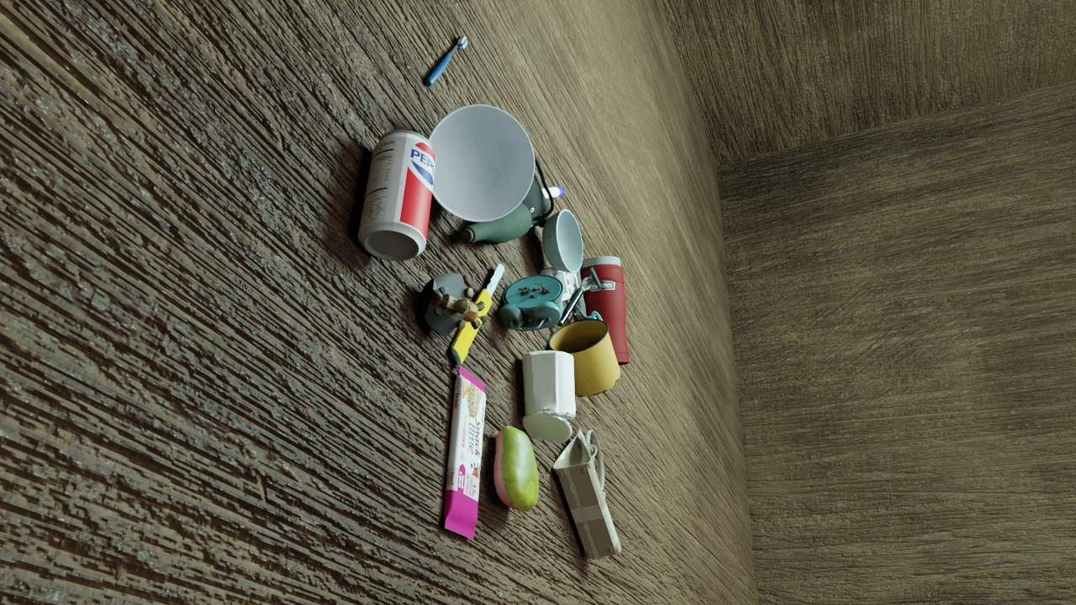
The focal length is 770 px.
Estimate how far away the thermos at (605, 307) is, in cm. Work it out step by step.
Edge pixels: (610, 256), (620, 364)
True span parallel to the image plane: about 20.6 cm
Span in pixels = sqrt((620 - 610)^2 + (364 - 256)^2) = 108 px
Distance = focal length * true span / span in pixels = 770 * 20.6 / 108 = 146.9 cm
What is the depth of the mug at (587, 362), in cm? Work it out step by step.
Edge pixels: (573, 322), (597, 394)
True span parallel to the image plane: about 12.7 cm
Span in pixels = sqrt((597 - 573)^2 + (394 - 322)^2) = 76 px
Distance = focal length * true span / span in pixels = 770 * 12.7 / 76 = 128.7 cm
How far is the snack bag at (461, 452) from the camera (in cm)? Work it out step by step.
Edge pixels: (472, 373), (458, 534)
True span parallel to the image plane: about 19.3 cm
Span in pixels = sqrt((472 - 458)^2 + (534 - 373)^2) = 162 px
Distance = focal length * true span / span in pixels = 770 * 19.3 / 162 = 91.7 cm
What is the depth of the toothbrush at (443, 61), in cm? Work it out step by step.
Edge pixels: (466, 37), (425, 85)
True span parallel to the image plane: about 8.8 cm
Span in pixels = sqrt((466 - 425)^2 + (85 - 37)^2) = 63 px
Distance = focal length * true span / span in pixels = 770 * 8.8 / 63 = 107.6 cm
